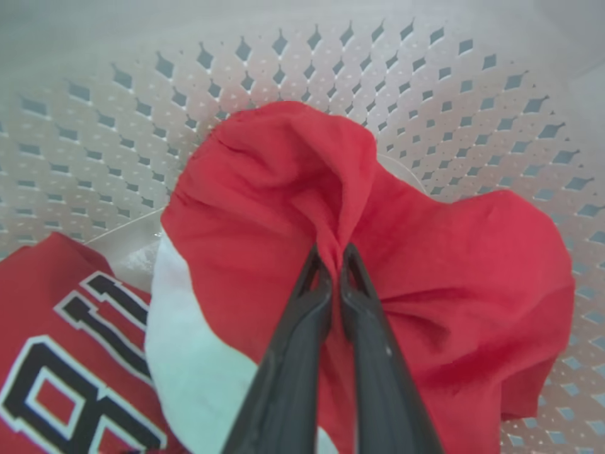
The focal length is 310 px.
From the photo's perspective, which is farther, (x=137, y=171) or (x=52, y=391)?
(x=137, y=171)

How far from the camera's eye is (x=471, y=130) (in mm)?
138

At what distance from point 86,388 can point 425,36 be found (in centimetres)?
17.4

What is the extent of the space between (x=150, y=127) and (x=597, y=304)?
0.650 ft

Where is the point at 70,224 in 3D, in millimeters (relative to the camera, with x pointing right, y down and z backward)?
(-104, -1, -145)

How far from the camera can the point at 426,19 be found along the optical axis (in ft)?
0.355

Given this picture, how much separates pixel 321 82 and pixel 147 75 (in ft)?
0.220

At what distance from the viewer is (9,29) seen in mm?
75

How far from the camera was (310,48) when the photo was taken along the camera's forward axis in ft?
0.380

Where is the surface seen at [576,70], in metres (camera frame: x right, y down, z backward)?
(0.096, -0.055, -0.097)

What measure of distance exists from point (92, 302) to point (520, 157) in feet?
0.605

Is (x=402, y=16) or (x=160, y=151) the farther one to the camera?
(x=160, y=151)

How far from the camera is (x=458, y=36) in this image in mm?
111

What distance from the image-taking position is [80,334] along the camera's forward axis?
0.359ft

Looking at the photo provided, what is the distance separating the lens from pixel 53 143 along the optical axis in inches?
4.28

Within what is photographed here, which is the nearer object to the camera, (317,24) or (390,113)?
(317,24)

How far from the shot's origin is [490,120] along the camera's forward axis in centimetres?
12.9

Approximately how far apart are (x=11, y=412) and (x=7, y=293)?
1.50 inches

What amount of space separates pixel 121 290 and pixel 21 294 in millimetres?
31

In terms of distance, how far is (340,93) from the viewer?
0.142 meters

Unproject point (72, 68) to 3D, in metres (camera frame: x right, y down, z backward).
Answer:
(-0.064, -0.044, -0.090)
